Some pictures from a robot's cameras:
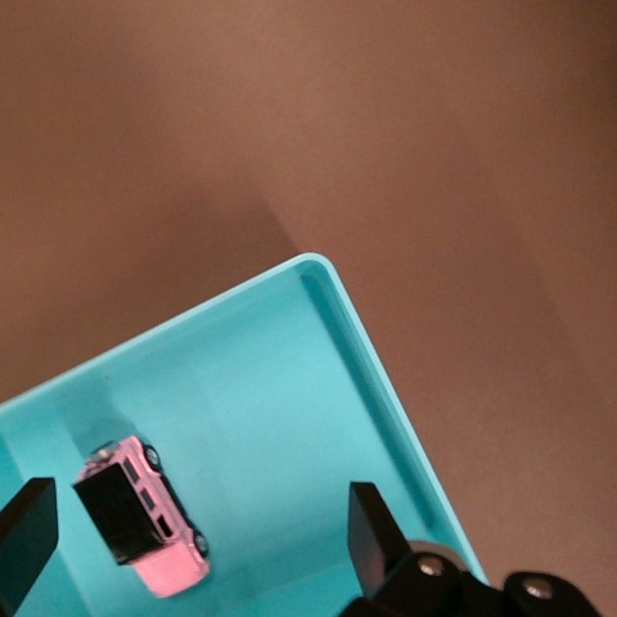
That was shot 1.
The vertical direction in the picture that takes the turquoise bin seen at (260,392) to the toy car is down.
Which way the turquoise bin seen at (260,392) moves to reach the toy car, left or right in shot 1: left.
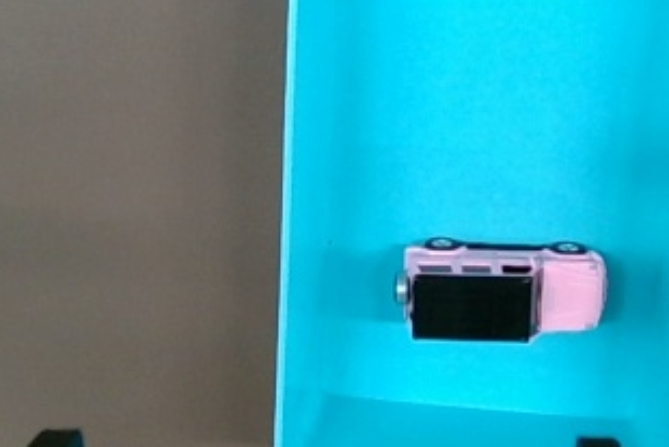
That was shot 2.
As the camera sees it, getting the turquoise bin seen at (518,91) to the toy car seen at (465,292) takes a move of 4 centimeters to the left, 12 centimeters down and 2 centimeters back.
